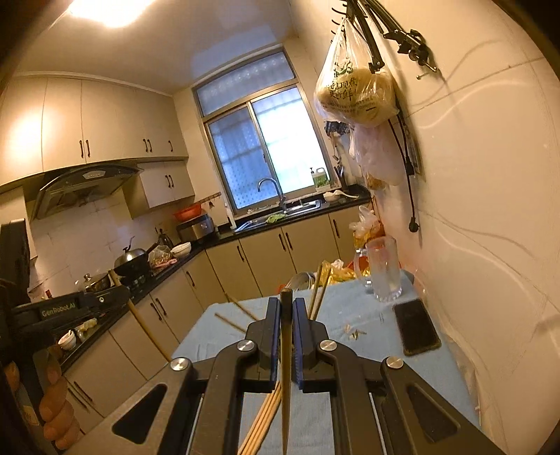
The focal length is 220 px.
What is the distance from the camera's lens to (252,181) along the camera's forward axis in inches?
87.51

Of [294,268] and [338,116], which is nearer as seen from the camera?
[338,116]

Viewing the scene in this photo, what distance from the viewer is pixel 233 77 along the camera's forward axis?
5.962ft

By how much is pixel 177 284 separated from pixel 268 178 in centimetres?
128.7

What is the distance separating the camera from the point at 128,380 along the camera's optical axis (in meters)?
0.76

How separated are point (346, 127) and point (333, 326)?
1.35 meters

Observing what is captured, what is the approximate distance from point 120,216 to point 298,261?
1.61 meters

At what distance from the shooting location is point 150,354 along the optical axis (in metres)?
0.98

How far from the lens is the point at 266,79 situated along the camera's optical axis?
1.79 m

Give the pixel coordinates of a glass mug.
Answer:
(382, 270)

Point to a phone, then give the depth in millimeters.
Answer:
(416, 327), 368 millimeters

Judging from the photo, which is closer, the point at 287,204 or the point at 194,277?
the point at 194,277

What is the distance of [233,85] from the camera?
6.096 feet

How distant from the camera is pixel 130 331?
0.90 m

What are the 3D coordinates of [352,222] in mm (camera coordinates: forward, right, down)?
(1498, 502, -182)

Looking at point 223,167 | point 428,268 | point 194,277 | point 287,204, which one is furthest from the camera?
point 223,167

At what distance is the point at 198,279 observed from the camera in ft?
5.34

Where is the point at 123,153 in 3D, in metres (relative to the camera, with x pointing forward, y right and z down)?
(1.180, -1.218, -0.715)

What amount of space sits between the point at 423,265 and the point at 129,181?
7.046ft
